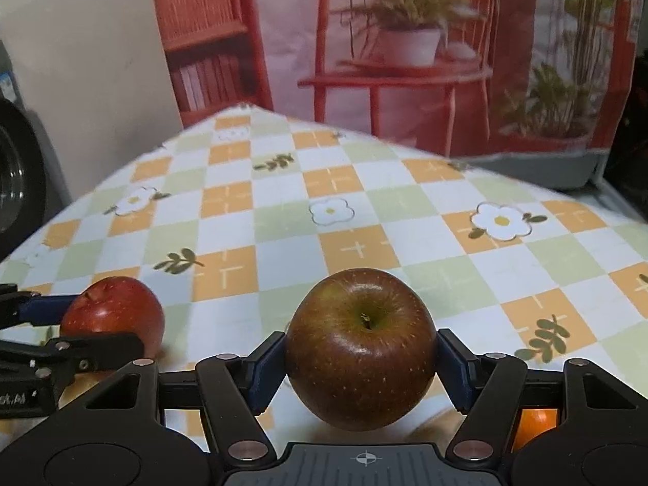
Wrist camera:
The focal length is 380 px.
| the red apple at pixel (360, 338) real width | 55 mm |
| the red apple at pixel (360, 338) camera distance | 119 mm |
